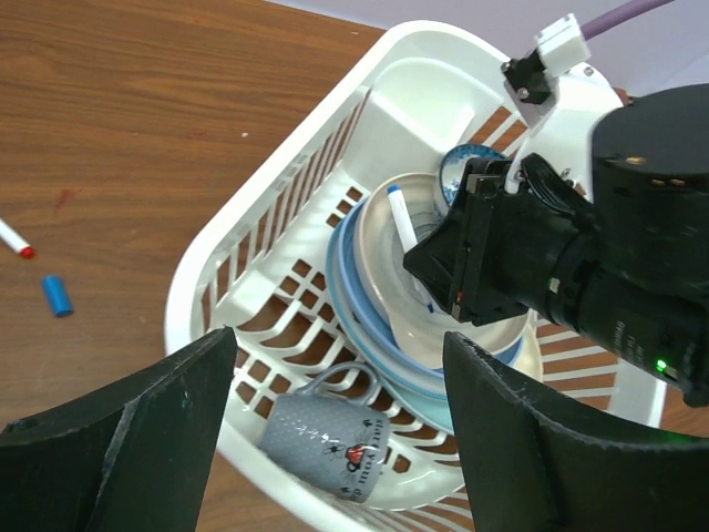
Prompt: If this shot were displayed unmirrored, unlike a selfie preview, is the grey mug on the right or left of the small blue cap near x=55, y=295? Return JSON.
Response: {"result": "right"}

Prompt: Could a small leftward step, from the camera's view, help line the gripper up with the small blue cap near x=55, y=295? Return JSON.
Response: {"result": "yes"}

